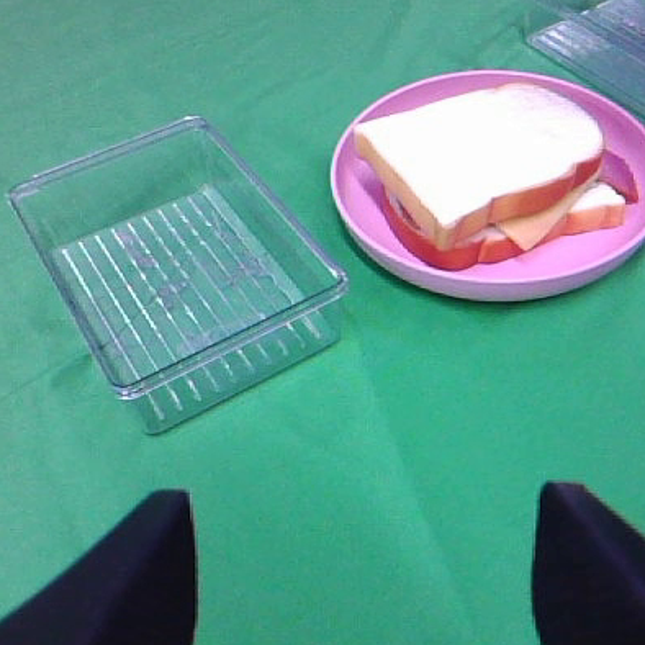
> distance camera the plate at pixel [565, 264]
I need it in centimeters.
49.3cm
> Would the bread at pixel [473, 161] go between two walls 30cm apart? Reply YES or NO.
YES
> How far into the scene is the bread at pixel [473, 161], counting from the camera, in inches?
19.2in
